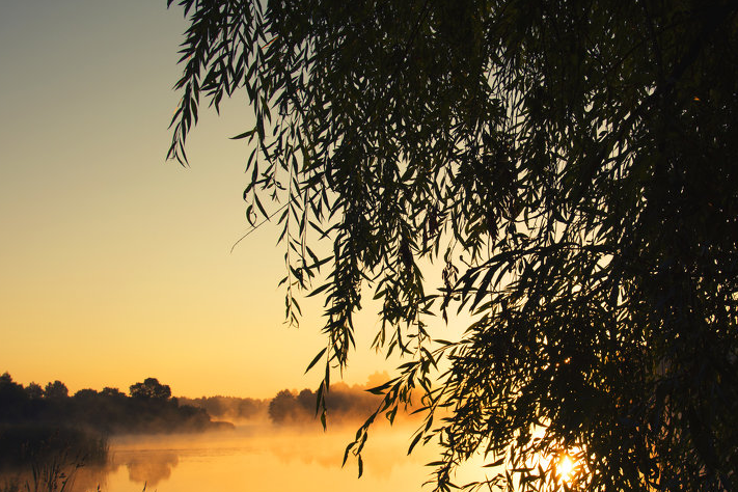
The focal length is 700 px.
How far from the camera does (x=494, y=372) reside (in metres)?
1.65

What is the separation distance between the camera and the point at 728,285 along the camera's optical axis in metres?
1.32

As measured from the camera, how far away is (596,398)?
1427 millimetres

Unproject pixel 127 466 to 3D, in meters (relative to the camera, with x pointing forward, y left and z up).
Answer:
(18.42, 6.00, -5.58)

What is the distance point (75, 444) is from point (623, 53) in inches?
657

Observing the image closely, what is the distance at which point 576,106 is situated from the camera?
1794 mm

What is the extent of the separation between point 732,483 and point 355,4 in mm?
1614

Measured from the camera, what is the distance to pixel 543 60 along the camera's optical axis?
202cm

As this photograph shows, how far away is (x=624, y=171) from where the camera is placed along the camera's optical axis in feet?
4.59

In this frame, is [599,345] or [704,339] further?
[599,345]

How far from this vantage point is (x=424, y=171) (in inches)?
90.0

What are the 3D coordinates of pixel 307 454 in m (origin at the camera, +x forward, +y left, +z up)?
(24.16, 2.03, -7.13)

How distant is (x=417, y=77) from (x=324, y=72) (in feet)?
0.93

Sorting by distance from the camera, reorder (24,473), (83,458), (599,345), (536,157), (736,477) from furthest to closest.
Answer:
(24,473) > (83,458) > (536,157) > (599,345) > (736,477)

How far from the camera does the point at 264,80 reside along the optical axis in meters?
2.25

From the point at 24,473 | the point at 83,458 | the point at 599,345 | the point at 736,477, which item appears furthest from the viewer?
the point at 24,473

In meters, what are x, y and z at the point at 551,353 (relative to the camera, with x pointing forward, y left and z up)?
(1.50, -0.40, -0.24)

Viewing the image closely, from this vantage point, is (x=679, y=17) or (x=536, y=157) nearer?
(x=679, y=17)

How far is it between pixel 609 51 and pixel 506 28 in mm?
329

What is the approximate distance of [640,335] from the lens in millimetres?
1475

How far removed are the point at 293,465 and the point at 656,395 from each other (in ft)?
63.1

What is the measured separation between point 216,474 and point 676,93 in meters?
16.6

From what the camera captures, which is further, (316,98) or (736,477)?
(316,98)
